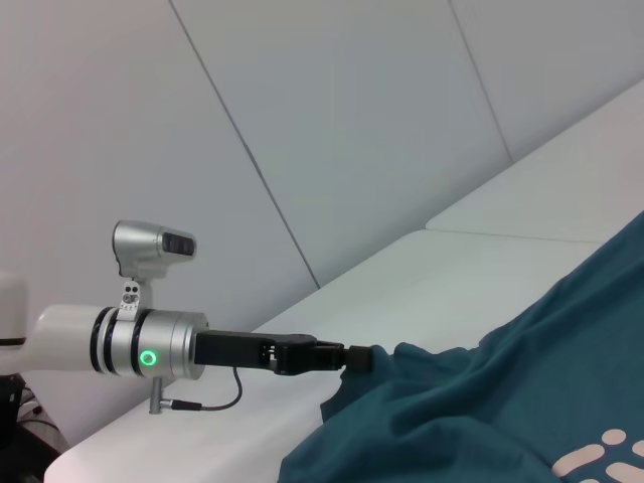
Tell me the distance from the viewpoint to the bunched sleeve cloth at <403, 356>. [millimetres] Roughly is fine. Use a full sentence. Along the camera's viewing axis, the bunched sleeve cloth at <403, 356> is 545 mm out.
Tell me the distance from the viewpoint to the point at <237, 170>. [millimetres] Roughly is fine. Use a full sentence. Along the camera's viewing axis, the point at <237, 170> is 860 mm out.
Tell me the distance from the viewpoint to the point at <346, 325>. [millimetres] Roughly is fine. Use a full sentence. Along the camera's viewing axis, the point at <346, 325> is 727 mm out.
Tell me the distance from the viewpoint to the point at <81, 142>. [millimetres] Roughly is fine. Use a full sentence. Along the camera's viewing axis, the point at <81, 142> is 779 mm out.
Tell me the distance from the viewpoint to the point at <348, 386>. [millimetres] Roughly is fine. Use a full sentence. Along the camera's viewing axis, the point at <348, 386> is 532 mm out.
Tell me the distance from the viewpoint to the point at <462, 348>. [millimetres] Roughly is fine. Use a full sentence. Along the camera's viewing axis, the point at <462, 348> is 543 mm out.
Looking at this photo, is the point at <316, 96> or the point at <345, 360> farther from where the picture was taken? Use a full sentence. Between the point at <316, 96> and the point at <345, 360>, the one lying at greater depth is the point at <316, 96>.
